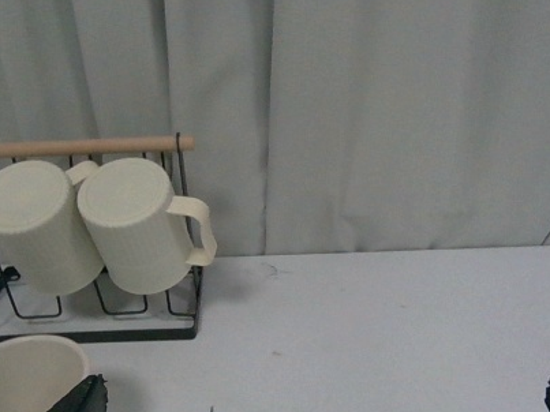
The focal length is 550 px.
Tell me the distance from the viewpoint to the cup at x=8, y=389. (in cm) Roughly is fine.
~38 cm

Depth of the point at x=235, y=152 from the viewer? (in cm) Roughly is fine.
~56 cm

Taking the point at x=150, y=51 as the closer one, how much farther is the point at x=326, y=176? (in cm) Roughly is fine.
~9 cm

